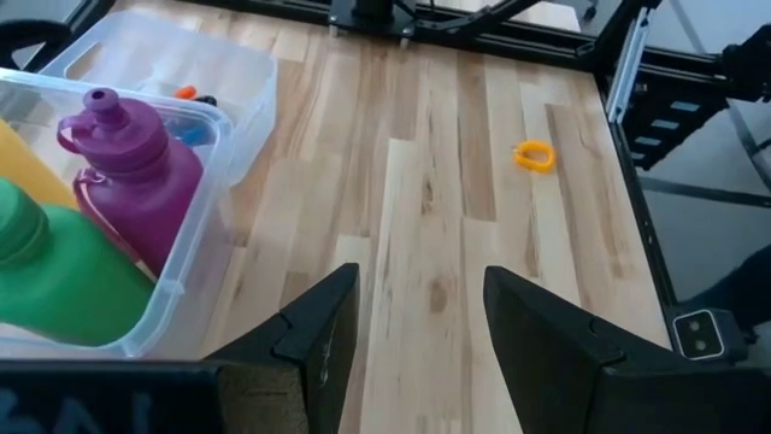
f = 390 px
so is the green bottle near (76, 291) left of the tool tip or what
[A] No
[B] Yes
[B]
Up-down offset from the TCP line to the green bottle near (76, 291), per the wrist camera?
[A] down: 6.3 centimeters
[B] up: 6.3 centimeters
[A]
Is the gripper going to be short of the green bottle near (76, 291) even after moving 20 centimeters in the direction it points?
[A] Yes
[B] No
[B]
